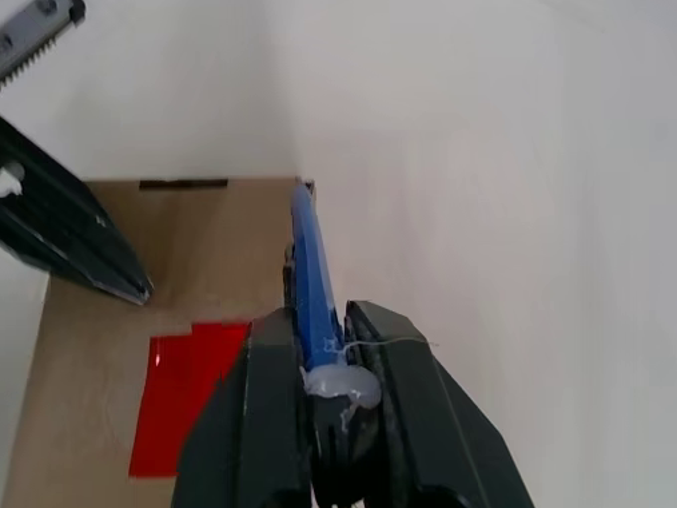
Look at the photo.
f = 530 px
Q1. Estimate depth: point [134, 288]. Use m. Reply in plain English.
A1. 0.154m.

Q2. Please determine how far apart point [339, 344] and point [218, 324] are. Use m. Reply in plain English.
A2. Straight line: 0.088m.

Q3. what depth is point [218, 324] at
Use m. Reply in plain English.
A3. Estimated at 0.156m.

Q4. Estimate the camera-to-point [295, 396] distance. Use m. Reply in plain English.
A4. Close to 0.064m.

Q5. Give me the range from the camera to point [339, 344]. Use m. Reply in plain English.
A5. About 0.077m.

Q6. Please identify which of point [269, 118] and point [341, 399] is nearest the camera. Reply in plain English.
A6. point [341, 399]

